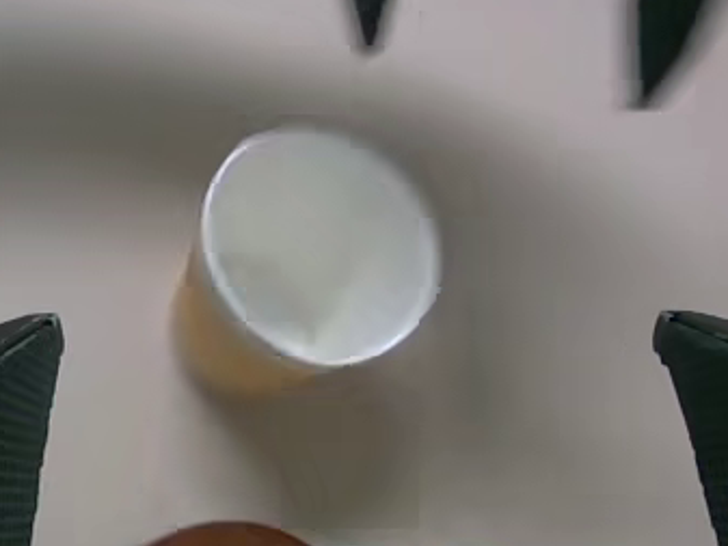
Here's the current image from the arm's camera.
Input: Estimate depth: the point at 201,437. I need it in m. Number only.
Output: 0.301
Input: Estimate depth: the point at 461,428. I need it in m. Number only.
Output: 0.339
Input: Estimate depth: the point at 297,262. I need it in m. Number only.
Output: 0.299
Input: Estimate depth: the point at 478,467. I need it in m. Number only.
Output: 0.335
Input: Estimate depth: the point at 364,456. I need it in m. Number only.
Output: 0.322
